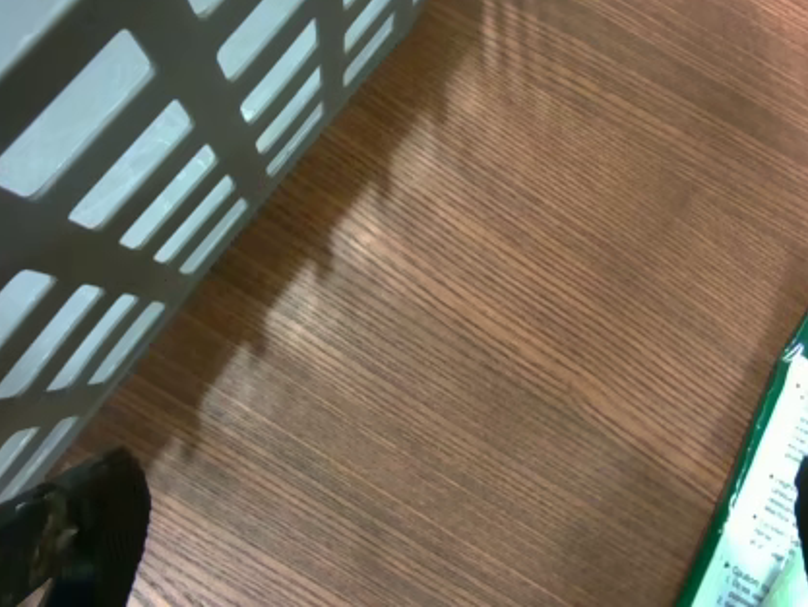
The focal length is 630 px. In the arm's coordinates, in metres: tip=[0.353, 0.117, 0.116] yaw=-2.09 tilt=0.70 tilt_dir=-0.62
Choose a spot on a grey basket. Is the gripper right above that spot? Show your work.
Grey basket: at (84, 167)
Spot straight below the gripper: (440, 443)
Gap right in the picture ≈ -0.059 m
Gap up in the picture ≈ 0.046 m
Picture right, in the arm's axes = (cos(yaw), sin(yaw)) = (cos(-2.09), sin(-2.09)) = (-0.496, -0.868)
Picture up, in the arm's axes = (-sin(yaw), cos(yaw)) = (0.868, -0.496)
Move = gap right × picture right + gap up × picture up = -0.059 × (-0.496, -0.868) + 0.046 × (0.868, -0.496) = (0.069, 0.028) m
Target = tip + move = (0.353, 0.117) + (0.069, 0.028) = (0.422, 0.145) m
Distance to move = √(0.069² + 0.028²) = 0.074 m
Lined up (within 0.02 m)? 0.074 ≥ 0.02, so no
